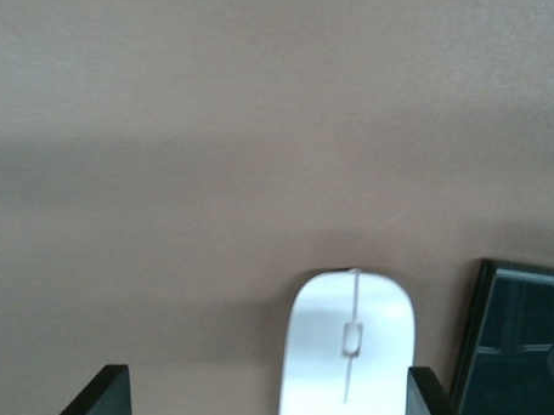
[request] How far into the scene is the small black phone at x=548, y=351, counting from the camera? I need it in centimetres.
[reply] 20.8 centimetres
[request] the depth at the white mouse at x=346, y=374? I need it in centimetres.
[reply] 21.8 centimetres
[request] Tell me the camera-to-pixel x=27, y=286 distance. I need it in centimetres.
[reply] 23.5 centimetres
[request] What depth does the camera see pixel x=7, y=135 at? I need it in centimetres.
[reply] 21.9 centimetres
